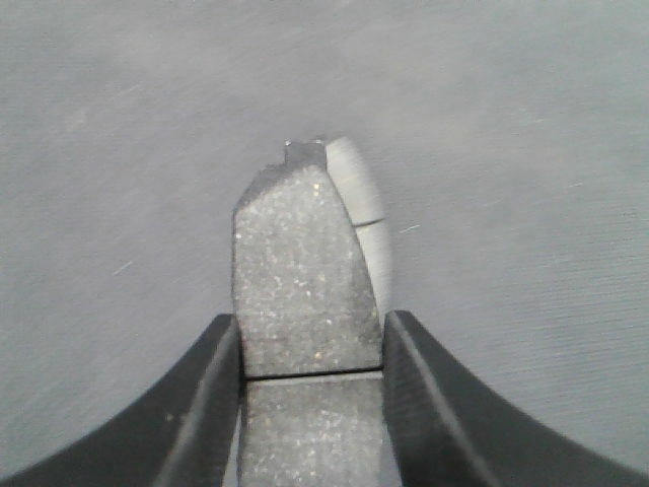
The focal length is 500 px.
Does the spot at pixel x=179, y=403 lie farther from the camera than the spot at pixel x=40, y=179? no
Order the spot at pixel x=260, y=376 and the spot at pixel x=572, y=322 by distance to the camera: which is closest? the spot at pixel x=260, y=376
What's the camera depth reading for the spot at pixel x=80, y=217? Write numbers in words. ten inches
